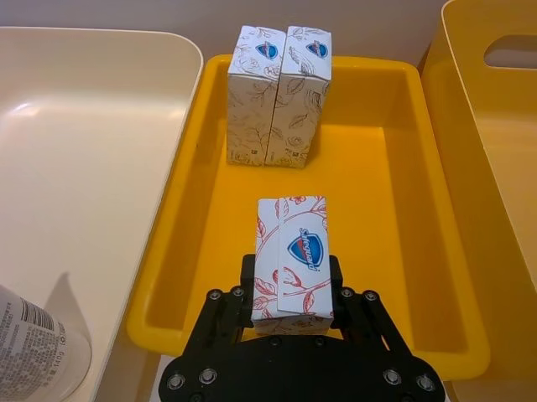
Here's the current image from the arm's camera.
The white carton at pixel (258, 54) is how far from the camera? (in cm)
23.2 centimeters.

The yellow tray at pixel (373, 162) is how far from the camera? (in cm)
30.9 centimeters.

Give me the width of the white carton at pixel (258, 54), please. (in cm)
3.3 centimeters.

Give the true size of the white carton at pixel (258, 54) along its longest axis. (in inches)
4.3 inches.

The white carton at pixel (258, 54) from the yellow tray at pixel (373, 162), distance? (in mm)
147 millimeters.

